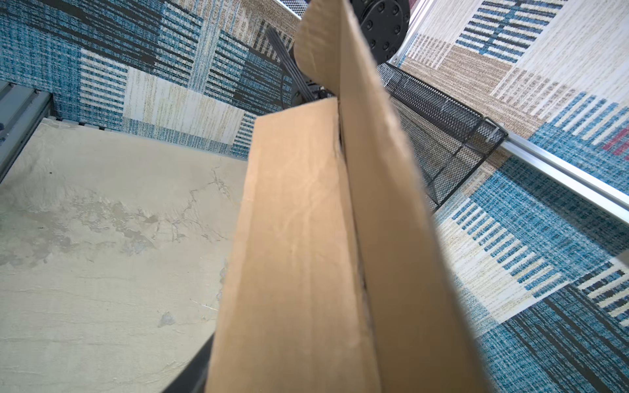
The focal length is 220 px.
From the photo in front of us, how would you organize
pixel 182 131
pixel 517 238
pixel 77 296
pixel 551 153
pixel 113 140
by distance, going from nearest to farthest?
pixel 77 296, pixel 551 153, pixel 113 140, pixel 517 238, pixel 182 131

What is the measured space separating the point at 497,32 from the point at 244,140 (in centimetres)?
68.0

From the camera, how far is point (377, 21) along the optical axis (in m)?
0.181

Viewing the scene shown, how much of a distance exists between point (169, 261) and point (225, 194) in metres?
0.187

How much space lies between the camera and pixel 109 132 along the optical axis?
0.439 meters

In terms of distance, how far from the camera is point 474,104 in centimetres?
53.2

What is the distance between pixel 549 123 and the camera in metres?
0.433

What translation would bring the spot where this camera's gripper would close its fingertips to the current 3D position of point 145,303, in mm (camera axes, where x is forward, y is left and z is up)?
(173, 199, -74)

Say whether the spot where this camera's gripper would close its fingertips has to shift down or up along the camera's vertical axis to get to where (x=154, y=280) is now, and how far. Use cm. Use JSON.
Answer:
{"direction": "down", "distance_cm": 5.6}

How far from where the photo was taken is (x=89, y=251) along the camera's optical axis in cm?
27.7

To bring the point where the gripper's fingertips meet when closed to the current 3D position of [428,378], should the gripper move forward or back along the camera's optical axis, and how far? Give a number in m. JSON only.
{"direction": "back", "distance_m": 0.055}

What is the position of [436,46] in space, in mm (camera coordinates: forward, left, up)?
(611, -346, 381)

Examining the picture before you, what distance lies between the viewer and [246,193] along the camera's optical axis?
0.279ft

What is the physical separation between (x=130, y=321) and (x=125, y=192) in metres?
0.204

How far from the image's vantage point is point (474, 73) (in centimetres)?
53.7

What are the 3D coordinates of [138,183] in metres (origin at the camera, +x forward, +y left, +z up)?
(0.388, 0.302, 0.017)

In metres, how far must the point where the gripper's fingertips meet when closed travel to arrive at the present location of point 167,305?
0.268

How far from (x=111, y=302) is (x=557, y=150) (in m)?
0.745

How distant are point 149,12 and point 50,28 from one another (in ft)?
0.523

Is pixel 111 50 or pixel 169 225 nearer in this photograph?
pixel 169 225

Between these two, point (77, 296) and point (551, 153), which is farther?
point (551, 153)

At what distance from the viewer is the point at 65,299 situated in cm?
23.5

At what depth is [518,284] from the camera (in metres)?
0.452

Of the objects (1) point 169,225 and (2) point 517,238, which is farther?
(2) point 517,238

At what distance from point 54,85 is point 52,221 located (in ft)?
1.067

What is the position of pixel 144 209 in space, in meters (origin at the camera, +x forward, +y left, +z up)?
(0.357, 0.268, -0.023)

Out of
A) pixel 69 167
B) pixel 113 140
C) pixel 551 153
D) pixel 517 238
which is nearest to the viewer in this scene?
pixel 69 167
